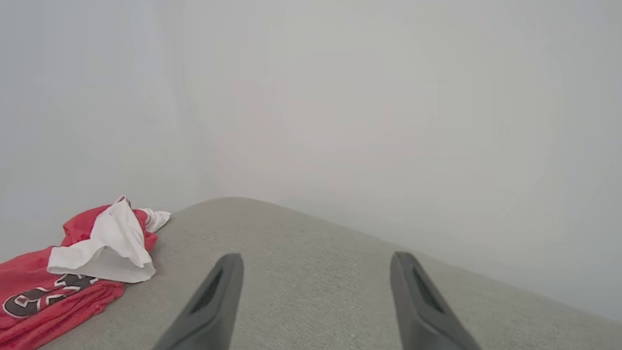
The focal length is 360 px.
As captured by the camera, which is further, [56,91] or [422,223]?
[56,91]

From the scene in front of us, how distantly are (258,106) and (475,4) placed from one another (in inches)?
17.24

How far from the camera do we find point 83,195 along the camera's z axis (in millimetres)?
872

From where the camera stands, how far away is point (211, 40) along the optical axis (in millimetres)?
779

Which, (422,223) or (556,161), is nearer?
(556,161)

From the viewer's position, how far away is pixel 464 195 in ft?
1.84

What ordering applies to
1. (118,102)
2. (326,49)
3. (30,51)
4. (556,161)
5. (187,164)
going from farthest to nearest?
(187,164)
(118,102)
(30,51)
(326,49)
(556,161)

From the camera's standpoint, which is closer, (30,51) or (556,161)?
(556,161)

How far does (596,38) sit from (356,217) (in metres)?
0.44

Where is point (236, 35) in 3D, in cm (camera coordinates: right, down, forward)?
(-14.6, -27.1, 73.0)

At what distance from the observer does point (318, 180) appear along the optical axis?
2.389ft

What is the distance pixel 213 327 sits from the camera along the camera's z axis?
0.08 meters

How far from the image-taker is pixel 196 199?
104.7 centimetres

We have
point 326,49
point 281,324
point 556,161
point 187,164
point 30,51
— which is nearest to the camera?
point 281,324

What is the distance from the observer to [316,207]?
2.469 ft

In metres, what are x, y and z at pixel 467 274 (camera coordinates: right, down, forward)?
(0.185, 0.118, 0.427)

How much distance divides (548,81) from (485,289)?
0.871 ft

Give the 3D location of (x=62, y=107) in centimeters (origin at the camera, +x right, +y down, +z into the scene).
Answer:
(-54.3, -14.6, 79.1)

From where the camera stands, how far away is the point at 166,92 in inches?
36.97

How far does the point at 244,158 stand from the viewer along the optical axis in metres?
0.85

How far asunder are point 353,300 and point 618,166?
36.2 cm

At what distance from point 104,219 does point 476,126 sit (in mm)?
500

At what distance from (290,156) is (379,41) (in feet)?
0.96
